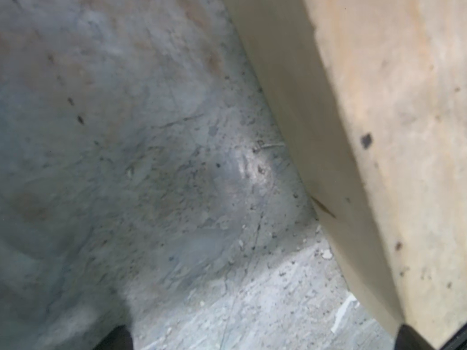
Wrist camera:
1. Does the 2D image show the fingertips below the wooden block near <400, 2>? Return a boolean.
True
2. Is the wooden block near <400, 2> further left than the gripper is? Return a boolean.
False
